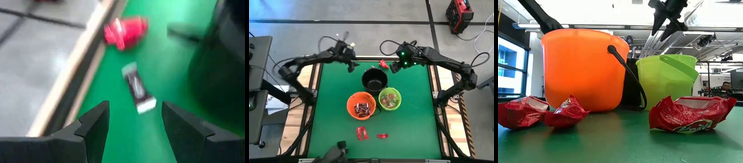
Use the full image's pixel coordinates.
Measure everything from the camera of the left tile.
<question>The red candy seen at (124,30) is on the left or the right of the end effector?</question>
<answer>Left.</answer>
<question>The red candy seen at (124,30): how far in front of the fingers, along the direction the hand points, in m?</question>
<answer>~0.207 m.</answer>
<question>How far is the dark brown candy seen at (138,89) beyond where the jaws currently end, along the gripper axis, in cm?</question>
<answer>~13.2 cm.</answer>
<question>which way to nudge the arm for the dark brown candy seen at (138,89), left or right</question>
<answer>Right.</answer>
